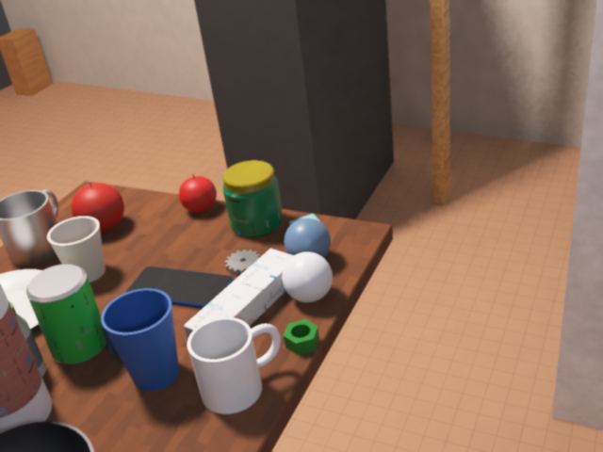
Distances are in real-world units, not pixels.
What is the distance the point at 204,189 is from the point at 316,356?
1.298 ft

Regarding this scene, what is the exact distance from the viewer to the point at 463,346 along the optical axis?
1.984 m

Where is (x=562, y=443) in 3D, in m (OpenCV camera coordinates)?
(0.609, 0.508, 1.678)

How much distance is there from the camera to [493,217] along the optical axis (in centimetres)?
248.6

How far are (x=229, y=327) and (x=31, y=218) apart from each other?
0.430m

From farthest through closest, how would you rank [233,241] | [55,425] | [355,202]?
[355,202] → [233,241] → [55,425]

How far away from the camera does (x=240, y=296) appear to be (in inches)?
37.03

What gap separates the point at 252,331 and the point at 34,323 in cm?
34.2

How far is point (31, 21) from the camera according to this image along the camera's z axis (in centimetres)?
400.2

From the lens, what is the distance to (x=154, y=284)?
102.9 centimetres

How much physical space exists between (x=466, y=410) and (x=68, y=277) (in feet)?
3.971

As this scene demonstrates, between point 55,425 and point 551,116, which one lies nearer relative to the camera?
point 55,425

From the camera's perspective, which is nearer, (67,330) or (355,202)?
(67,330)

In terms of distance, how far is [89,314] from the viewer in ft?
2.944

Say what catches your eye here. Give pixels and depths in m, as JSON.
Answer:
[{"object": "gear", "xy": [241, 261], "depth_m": 1.059}, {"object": "ball", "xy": [307, 277], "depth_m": 0.928}]

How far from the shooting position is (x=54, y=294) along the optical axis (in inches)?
34.01

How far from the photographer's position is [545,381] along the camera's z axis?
1842 mm

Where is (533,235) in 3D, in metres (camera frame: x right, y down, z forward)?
(0.765, 0.033, 2.372)
